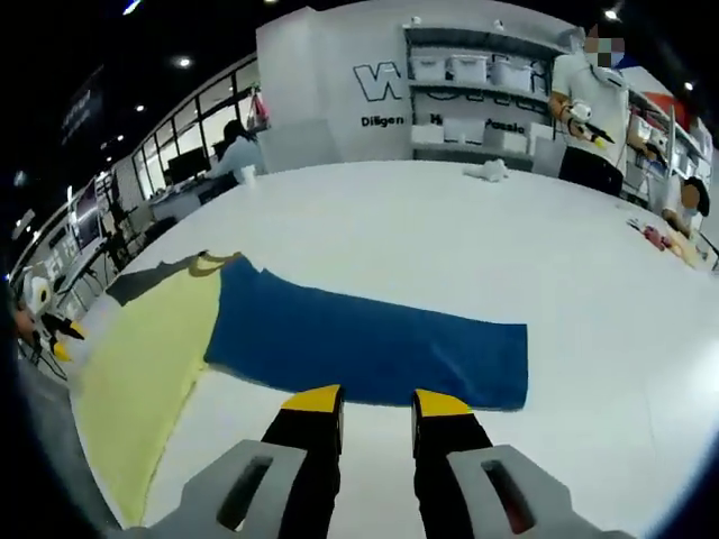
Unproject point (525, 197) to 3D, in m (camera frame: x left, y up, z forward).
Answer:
(-0.386, 0.217, 0.491)

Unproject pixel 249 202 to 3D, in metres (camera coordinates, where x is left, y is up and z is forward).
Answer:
(0.387, 0.248, 0.641)

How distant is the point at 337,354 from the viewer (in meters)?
0.20

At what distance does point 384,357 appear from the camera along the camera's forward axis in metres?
0.20

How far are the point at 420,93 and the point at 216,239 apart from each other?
2.37m

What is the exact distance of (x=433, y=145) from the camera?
5.392ft

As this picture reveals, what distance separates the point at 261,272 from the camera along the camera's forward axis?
0.31m

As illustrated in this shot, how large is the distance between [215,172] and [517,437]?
2.50 metres

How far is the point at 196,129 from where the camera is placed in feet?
9.08

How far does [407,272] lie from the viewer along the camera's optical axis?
0.937ft

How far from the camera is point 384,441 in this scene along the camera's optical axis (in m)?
0.14

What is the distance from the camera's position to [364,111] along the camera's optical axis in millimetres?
2034

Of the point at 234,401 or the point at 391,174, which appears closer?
the point at 234,401

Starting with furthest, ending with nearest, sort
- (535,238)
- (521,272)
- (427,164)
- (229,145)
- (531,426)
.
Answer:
(229,145)
(427,164)
(535,238)
(521,272)
(531,426)

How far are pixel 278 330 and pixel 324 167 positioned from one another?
87.5cm

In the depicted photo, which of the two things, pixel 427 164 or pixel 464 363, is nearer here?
pixel 464 363

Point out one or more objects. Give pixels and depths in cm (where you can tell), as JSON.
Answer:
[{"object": "blue cuff", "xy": [511, 365], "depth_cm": 16.8}, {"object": "person", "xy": [590, 107]}, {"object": "blue sleeve", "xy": [371, 343], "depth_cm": 20.8}]

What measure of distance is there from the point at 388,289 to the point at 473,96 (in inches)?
98.58
